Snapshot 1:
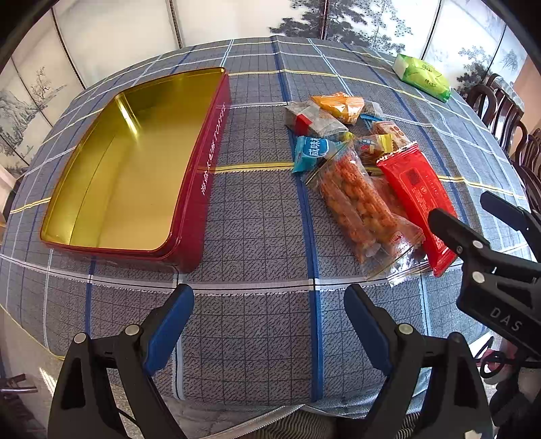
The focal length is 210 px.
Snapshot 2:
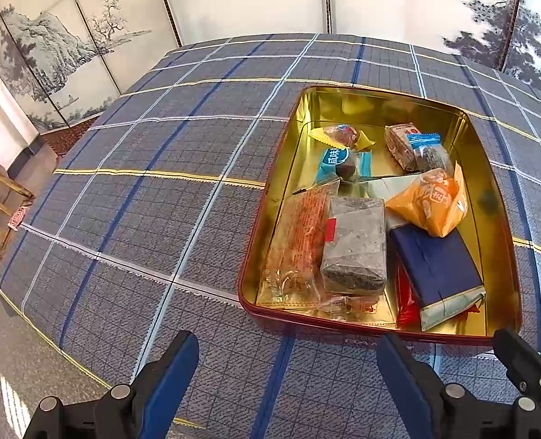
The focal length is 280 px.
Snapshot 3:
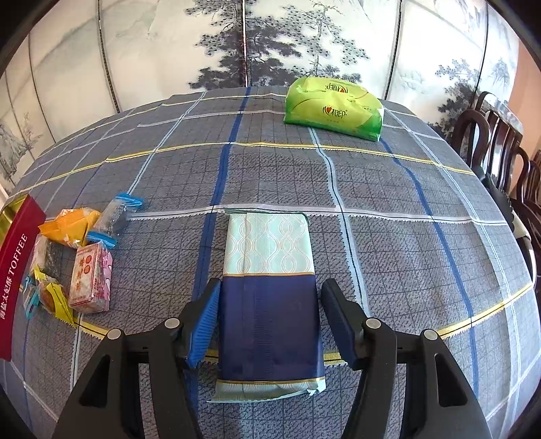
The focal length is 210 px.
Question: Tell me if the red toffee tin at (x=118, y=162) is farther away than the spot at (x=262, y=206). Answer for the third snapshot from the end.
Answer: Yes.

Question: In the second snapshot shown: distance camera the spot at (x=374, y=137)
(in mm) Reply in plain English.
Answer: Its depth is about 276 mm.

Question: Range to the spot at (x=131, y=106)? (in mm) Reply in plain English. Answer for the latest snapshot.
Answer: Roughly 523 mm.

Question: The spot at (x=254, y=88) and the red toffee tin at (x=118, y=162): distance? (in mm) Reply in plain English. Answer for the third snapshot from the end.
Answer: roughly 210 mm

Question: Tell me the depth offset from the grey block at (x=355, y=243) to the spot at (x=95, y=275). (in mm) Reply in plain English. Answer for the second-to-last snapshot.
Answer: Just about 81 mm.

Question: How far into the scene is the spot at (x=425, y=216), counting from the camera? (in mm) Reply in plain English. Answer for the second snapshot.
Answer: Maybe 154 mm.

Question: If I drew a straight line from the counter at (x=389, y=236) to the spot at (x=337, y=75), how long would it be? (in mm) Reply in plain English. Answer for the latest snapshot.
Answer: It comes to 612 mm.

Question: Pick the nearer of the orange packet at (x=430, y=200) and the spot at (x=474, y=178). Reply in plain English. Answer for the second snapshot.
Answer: The orange packet at (x=430, y=200) is the nearer one.

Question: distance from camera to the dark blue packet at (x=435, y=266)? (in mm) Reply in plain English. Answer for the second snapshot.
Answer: It's roughly 154 mm from the lens.

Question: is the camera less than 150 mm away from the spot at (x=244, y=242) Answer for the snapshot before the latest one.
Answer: No.

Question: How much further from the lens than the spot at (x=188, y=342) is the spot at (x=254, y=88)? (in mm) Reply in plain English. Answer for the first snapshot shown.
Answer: by 121 mm

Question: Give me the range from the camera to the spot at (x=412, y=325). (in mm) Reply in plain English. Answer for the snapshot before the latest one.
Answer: The spot at (x=412, y=325) sits about 156 mm away.

